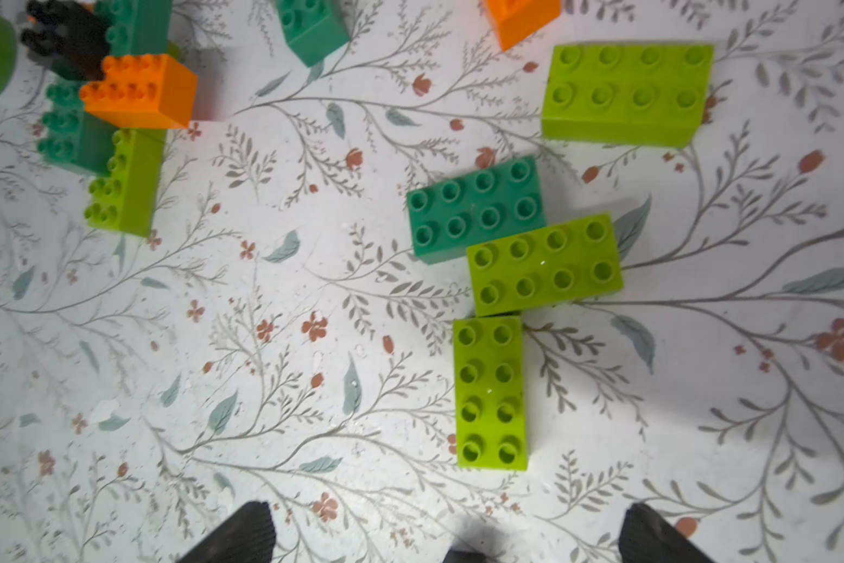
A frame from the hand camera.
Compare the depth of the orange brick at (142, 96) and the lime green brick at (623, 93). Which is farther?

the orange brick

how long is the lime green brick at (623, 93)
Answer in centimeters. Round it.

approx. 6 centimeters

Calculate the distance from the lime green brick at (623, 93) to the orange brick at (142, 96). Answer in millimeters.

approx. 262 millimeters

